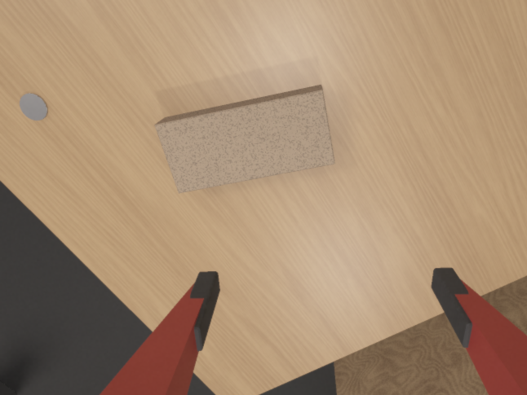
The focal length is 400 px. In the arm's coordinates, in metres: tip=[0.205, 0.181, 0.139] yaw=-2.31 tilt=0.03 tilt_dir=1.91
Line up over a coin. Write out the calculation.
Coin: pixel (33, 107)
Spot straight below the gripper: (314, 157)
Offset right in the image ≈ -0.200 m
Offset up in the image ≈ 0.043 m
Image right, in the arm's axes = (cos(yaw), sin(yaw)) = (cos(-2.31), sin(-2.31)) = (-0.674, -0.739)
Image up, in the arm's axes = (-sin(yaw), cos(yaw)) = (0.739, -0.674)
Move = offset right * image right + offset up * image up = -0.200 * (-0.674, -0.739) + 0.043 * (0.739, -0.674) = (0.167, 0.119) m
New position = tip + move = (0.205, 0.181) + (0.167, 0.119) = (0.372, 0.300) m
Length of the move = sqrt(0.167^2 + 0.119^2) = 0.205 m
Lined up to begin with (within 0.02 m)? 0.205 >= 0.02, so no
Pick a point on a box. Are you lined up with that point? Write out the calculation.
Box: pixel (247, 139)
Spot straight below the gripper: (314, 157)
Offset right in the image ≈ -0.046 m
Offset up in the image ≈ 0.022 m
Image right, in the arm's axes = (cos(yaw), sin(yaw)) = (cos(-2.31), sin(-2.31)) = (-0.674, -0.739)
Image up, in the arm's axes = (-sin(yaw), cos(yaw)) = (0.739, -0.674)
Move = offset right * image right + offset up * image up = -0.046 * (-0.674, -0.739) + 0.022 * (0.739, -0.674) = (0.047, 0.019) m
New position = tip + move = (0.205, 0.181) + (0.047, 0.019) = (0.252, 0.200) m
Length of the move = sqrt(0.047^2 + 0.019^2) = 0.051 m
Lined up (within 0.02 m)? 0.051 >= 0.02, so no
